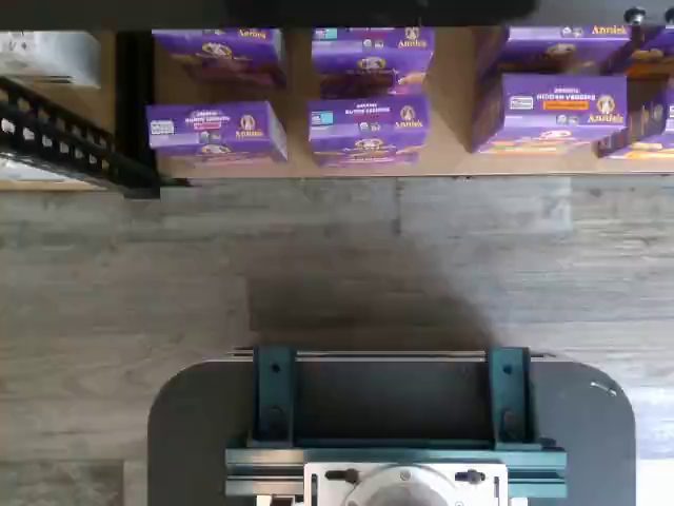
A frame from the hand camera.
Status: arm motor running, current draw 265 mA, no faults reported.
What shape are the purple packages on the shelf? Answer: Rectangular boxes
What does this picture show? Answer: It shows a view looking down on purple Annie's boxes on a shelf, with a wood-plank floor and part of a dark machine below.
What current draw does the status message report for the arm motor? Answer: The arm motor's current draw is 265 mA.
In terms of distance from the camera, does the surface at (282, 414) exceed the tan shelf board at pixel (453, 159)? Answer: no
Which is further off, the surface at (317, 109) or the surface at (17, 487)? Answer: The surface at (17, 487) is more distant.
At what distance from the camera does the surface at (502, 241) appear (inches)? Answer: It's 38.9 in away.
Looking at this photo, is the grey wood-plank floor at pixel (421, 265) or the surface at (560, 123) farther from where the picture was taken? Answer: The grey wood-plank floor at pixel (421, 265), by depth.
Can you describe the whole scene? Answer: Purple Annie's boxes sit in rows on a tan shelf with a black metal frame. Below the shelf is a grey wood-plank floor, and a dark rounded platform with metal rails and teal brackets is at the bottom of the view.
